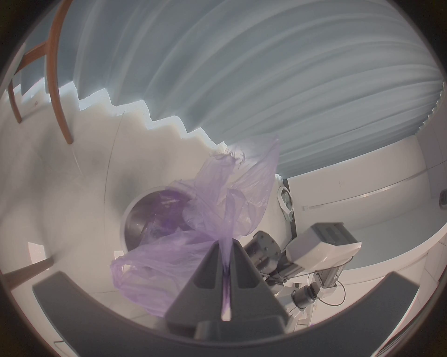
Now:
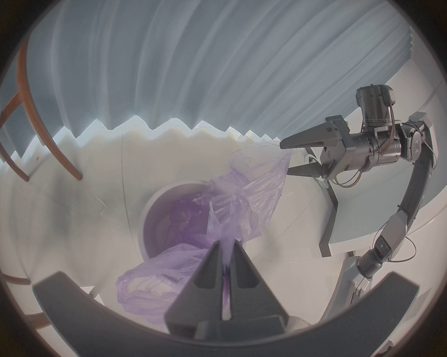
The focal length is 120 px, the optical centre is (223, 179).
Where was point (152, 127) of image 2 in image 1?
[153, 118]
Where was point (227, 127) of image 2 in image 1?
[219, 141]
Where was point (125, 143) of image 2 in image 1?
[123, 124]
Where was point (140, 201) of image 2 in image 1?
[120, 185]
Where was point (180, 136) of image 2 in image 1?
[175, 135]
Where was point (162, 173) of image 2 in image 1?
[147, 165]
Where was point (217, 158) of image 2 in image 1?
[201, 166]
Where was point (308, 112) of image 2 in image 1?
[295, 152]
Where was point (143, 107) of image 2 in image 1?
[152, 97]
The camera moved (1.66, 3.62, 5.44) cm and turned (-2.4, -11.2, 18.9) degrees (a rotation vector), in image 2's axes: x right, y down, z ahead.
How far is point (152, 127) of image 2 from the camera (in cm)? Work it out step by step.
Same point in image 1: (153, 118)
Lens distortion: too large to triangulate
Depth by eye: about 46.7 cm
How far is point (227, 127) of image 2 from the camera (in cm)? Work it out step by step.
Same point in image 1: (219, 141)
Lens distortion: small
Corrected for the turn = (219, 141) rotated by (2.4, 11.2, -18.9) degrees = (229, 135)
Disparity in y = 135 - 127 = 8 px, too small to triangulate
Depth by eye: about 71.0 cm
